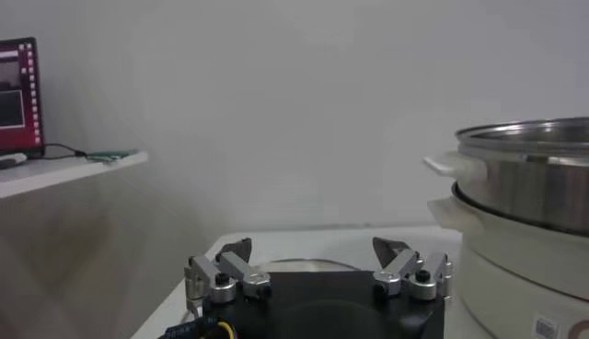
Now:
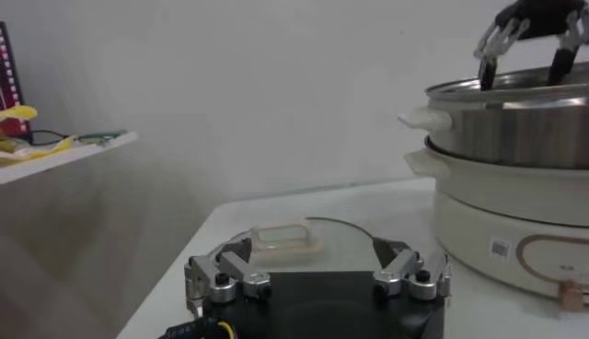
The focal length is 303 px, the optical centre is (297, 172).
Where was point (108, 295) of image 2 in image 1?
[99, 319]
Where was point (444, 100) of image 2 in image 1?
[476, 147]
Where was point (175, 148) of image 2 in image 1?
[185, 172]
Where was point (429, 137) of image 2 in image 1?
[457, 185]
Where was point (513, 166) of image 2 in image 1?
[565, 232]
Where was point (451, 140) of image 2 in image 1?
[485, 192]
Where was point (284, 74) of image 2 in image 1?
[303, 105]
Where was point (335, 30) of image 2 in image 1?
[358, 64]
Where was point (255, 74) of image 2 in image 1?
[273, 103]
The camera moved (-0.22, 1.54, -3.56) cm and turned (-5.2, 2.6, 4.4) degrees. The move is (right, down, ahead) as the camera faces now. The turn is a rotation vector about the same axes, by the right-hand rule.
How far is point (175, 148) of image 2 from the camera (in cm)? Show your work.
Same point in image 1: (185, 172)
Lens distortion: small
Without the rotation = (185, 172) rotated by (5.2, -2.6, -4.4) degrees = (168, 154)
Disparity in x = 168 − 175 = -7 px, too small to triangulate
Depth ≈ 73.5 cm
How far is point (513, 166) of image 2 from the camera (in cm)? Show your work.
Same point in image 1: (565, 232)
Lens distortion: small
Without the rotation = (565, 232) rotated by (5.2, -2.6, -4.4) degrees = (541, 183)
Disparity in x = 541 − 513 = 28 px
Pixels from centre = 541 − 297 = 244 px
Depth = (focal length × move right − pixels from centre × move ahead) / disparity = (303 × (-0.22) − 244 × (-3.56)) / 28 = (-66.66 − (-868.64)) / 28 = 801.98 / 28 = 28.6 cm
